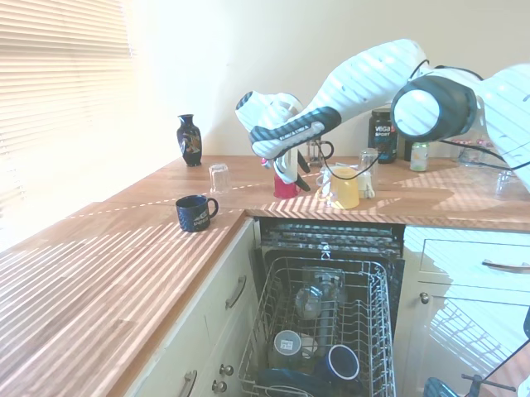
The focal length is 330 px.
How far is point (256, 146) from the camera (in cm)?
80.5
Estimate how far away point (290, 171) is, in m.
0.940
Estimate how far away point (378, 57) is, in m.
0.569
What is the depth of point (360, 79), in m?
0.593
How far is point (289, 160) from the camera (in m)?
0.967
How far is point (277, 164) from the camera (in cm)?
92.3
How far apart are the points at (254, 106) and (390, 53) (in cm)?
38.4
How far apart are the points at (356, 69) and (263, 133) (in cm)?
26.1
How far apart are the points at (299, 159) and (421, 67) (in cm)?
54.3
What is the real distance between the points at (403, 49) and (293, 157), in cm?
48.5
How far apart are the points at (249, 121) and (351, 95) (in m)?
0.334
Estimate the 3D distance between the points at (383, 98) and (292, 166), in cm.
40.6
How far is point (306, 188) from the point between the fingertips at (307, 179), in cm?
4.9
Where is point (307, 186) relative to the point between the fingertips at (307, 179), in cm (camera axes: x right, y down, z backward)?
-0.6, 2.6, 4.4
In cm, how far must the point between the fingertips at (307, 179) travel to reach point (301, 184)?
6.4
